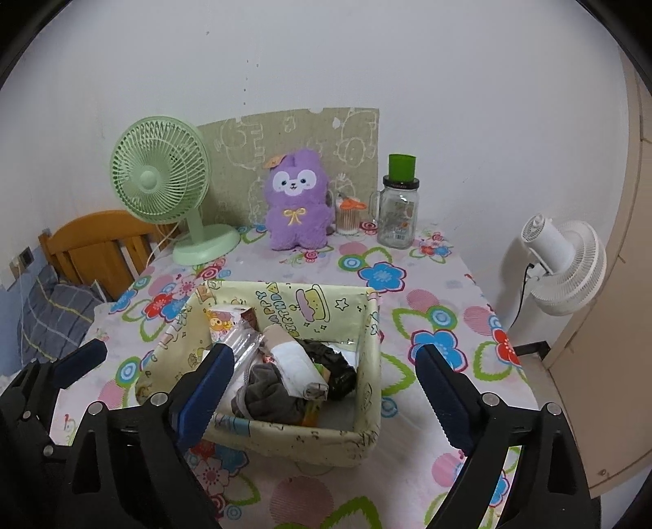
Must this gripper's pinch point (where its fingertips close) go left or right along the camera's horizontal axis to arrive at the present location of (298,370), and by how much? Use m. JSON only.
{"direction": "left", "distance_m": 0.022}

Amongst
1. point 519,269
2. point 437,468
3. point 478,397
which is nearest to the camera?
point 478,397

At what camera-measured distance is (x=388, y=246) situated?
1.653 feet

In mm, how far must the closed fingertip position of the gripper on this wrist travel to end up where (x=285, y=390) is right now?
78

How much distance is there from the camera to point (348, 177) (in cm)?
55.7

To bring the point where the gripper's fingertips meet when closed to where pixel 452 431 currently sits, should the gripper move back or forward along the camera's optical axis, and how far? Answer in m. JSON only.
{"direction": "back", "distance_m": 0.060}

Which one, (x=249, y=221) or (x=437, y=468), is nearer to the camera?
(x=437, y=468)

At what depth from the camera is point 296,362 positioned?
0.202m

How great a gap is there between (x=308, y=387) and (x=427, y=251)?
407mm

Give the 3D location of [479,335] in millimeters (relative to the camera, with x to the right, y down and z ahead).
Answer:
(219, 81, 300)

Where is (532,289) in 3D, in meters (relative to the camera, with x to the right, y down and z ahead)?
(0.585, 0.030, 0.524)

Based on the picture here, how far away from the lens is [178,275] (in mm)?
460

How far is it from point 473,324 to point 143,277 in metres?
0.648

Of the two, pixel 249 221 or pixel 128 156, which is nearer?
pixel 128 156

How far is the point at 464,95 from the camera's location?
0.403 meters

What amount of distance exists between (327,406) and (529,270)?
625 millimetres

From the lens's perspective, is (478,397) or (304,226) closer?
(478,397)

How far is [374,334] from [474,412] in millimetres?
137

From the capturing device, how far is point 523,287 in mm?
526

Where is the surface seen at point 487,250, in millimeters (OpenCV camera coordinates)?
(498, -86, 645)

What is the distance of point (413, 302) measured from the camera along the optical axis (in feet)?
1.208

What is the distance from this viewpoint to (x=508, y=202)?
54.9 centimetres

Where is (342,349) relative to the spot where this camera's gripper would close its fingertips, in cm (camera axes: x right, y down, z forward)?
(2.0, 4.7, 15.9)

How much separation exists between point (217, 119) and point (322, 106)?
250mm

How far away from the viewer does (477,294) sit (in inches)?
14.56

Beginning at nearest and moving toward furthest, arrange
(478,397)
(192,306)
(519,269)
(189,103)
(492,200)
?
(478,397)
(192,306)
(189,103)
(492,200)
(519,269)

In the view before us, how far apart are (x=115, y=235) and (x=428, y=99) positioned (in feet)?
3.227
